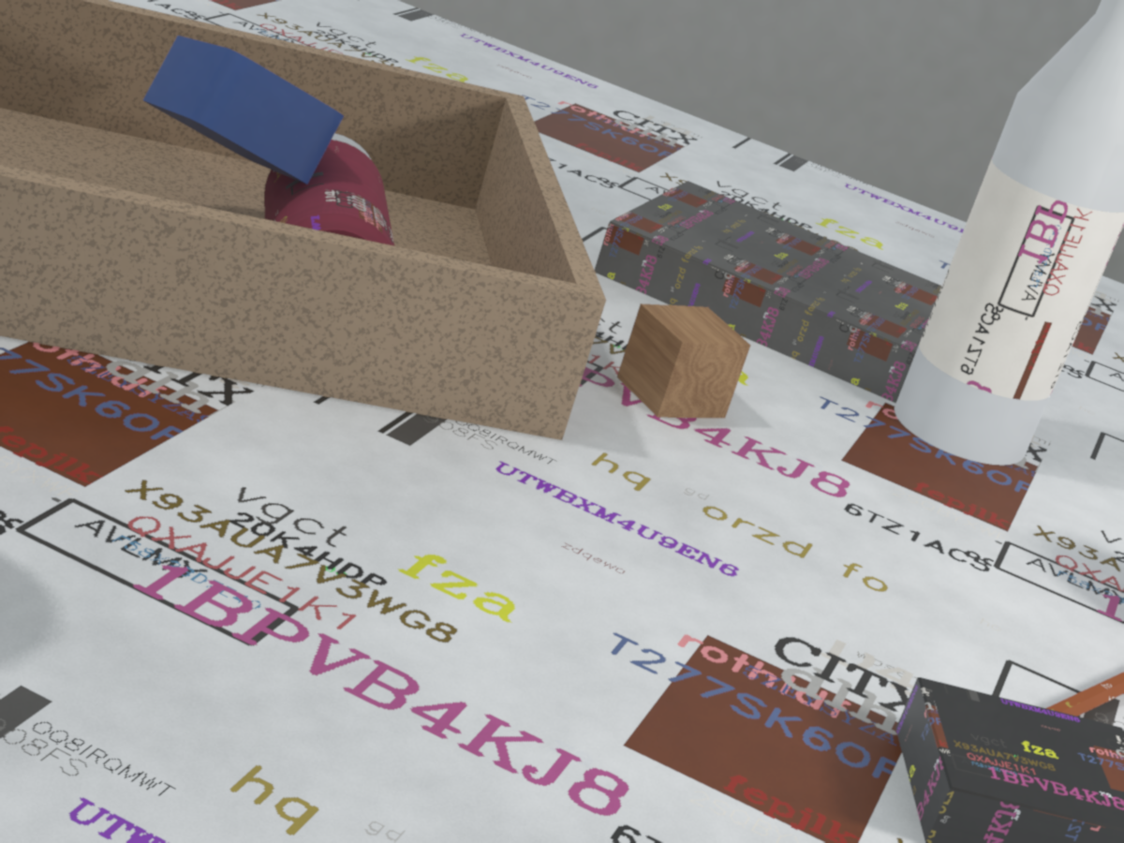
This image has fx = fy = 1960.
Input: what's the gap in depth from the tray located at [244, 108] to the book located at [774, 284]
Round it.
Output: By about 0.18 m.
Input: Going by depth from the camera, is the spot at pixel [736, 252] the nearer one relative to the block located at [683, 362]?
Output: No
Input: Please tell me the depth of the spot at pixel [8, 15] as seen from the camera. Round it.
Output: Approximately 1.09 m.
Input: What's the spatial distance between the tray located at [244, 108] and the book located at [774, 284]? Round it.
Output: 0.34 m
